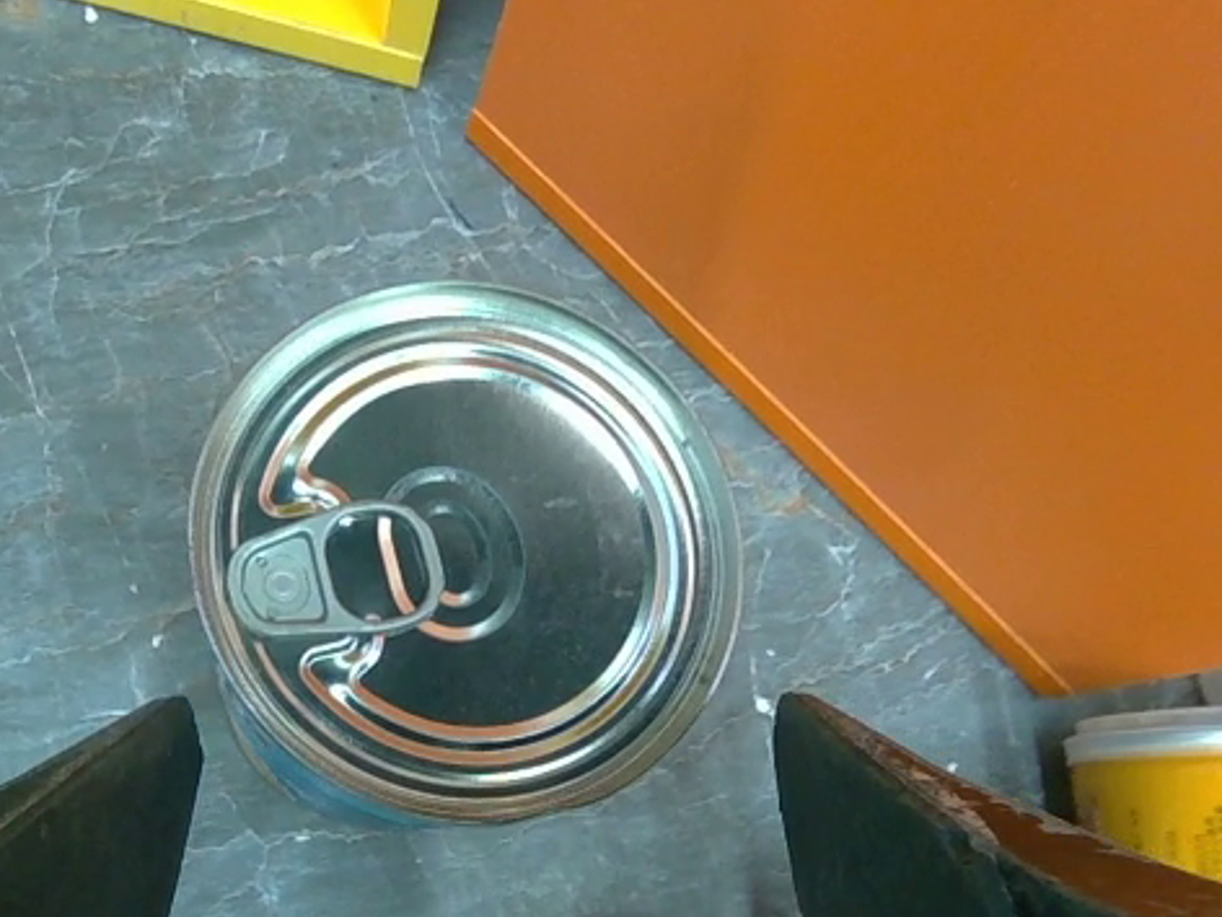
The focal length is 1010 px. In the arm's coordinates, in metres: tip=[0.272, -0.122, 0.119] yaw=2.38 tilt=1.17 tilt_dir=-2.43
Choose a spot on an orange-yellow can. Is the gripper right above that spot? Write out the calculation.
Orange-yellow can: pixel (1202, 791)
Going straight down, the gripper lands at: (481, 719)
Error right in the image: about 0.189 m
Error up in the image: about -0.005 m
Image right, in the arm's axes = (cos(yaw), sin(yaw)) = (cos(2.38), sin(2.38)) = (-0.724, 0.690)
Image up, in the arm's axes = (-sin(yaw), cos(yaw)) = (-0.690, -0.724)
Move = error right * image right + error up * image up = 0.189 * (-0.724, 0.690) + (-0.005) * (-0.690, -0.724) = (-0.133, 0.134) m
New position = tip + move = (0.272, -0.122) + (-0.133, 0.134) = (0.139, 0.012) m
Distance to move = sqrt((-0.133)^2 + 0.134^2) = 0.189 m
Lined up (within 0.02 m)? 0.189 >= 0.02, so no
